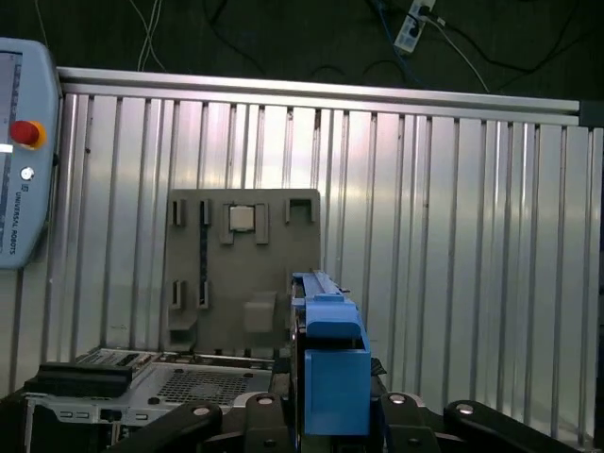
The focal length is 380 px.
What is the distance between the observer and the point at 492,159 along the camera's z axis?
1.761 ft

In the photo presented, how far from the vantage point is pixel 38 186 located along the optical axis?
1.567ft

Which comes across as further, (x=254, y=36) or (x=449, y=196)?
(x=254, y=36)

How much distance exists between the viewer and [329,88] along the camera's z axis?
20.93 inches

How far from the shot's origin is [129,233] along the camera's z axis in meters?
0.519

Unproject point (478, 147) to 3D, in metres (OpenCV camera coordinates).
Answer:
(0.259, -0.120, 0.537)

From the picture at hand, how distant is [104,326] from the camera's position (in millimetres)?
514

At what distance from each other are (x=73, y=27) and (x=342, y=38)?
100.4 cm

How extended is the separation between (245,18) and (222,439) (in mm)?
1551

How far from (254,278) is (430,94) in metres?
0.362

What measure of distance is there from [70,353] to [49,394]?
18.1cm

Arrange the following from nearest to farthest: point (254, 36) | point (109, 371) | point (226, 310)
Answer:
point (109, 371) → point (226, 310) → point (254, 36)

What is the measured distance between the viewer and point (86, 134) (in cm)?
52.2

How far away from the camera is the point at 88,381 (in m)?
0.364

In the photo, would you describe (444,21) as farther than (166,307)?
Yes

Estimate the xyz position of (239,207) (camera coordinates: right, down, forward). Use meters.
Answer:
(-0.081, -0.032, 0.506)

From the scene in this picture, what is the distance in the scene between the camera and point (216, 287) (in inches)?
20.14
